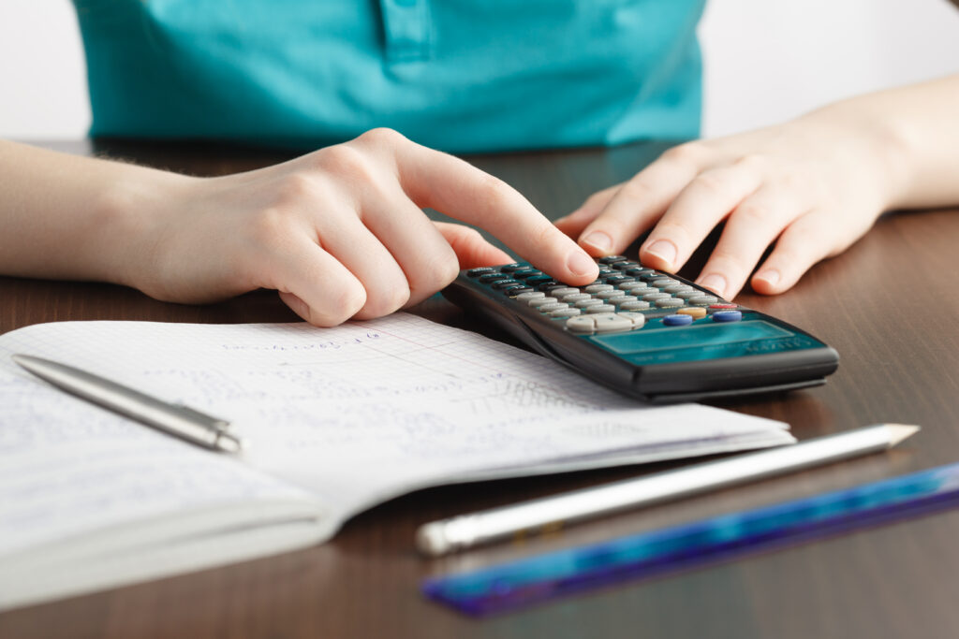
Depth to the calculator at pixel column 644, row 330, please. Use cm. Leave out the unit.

45.9

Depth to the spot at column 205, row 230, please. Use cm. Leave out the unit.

53.2

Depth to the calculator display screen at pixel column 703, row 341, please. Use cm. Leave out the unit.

44.7

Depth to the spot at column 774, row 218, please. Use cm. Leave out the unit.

59.2

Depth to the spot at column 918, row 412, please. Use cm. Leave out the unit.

43.8

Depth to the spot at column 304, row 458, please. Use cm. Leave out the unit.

39.0

